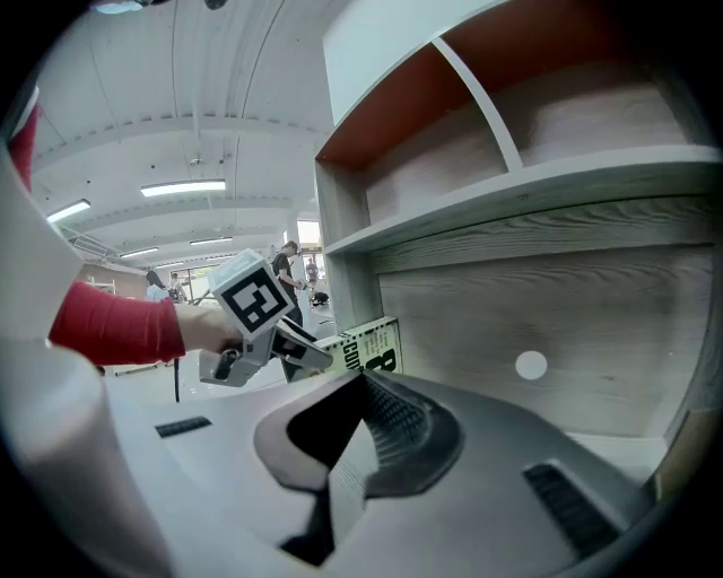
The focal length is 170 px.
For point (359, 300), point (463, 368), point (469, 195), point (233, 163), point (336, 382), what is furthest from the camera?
point (233, 163)

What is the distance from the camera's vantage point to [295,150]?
1.889 meters

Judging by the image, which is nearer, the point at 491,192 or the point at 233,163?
the point at 491,192

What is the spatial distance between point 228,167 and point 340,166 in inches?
108.75

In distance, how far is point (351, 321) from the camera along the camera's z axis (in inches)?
13.68

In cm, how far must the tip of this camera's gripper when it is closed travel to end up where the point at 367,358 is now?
22.9

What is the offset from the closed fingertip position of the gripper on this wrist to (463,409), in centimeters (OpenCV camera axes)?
(4.6, -0.6, -5.4)

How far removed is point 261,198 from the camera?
2.913 meters

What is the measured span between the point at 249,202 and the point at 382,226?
149.93 inches

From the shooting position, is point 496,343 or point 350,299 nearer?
point 496,343

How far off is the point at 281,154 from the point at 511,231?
2802 mm

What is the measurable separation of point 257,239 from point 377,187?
17.764 feet

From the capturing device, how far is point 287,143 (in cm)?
171.4

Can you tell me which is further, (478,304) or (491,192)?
(478,304)

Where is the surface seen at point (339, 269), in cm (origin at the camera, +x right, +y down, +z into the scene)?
(-4.7, -3.6, 33.3)

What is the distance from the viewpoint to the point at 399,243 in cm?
32.0

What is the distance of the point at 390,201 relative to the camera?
13.29 inches

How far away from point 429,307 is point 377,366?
0.523ft

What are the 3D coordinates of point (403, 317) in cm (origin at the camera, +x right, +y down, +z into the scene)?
(8.8, 6.6, 36.1)

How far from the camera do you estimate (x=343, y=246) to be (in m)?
0.271

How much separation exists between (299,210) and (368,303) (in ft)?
11.800

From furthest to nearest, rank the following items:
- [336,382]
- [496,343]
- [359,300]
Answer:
[359,300], [496,343], [336,382]

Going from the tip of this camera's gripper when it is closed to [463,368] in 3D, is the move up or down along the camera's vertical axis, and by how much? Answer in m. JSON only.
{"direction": "down", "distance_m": 0.095}

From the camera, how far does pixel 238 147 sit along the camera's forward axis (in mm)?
1485

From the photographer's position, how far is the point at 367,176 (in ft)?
1.204

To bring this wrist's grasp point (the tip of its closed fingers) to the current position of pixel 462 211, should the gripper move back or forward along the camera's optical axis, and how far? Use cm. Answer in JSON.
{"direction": "forward", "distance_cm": 4.2}

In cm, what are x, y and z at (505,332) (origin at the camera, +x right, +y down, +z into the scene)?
(21.4, 6.8, 20.9)
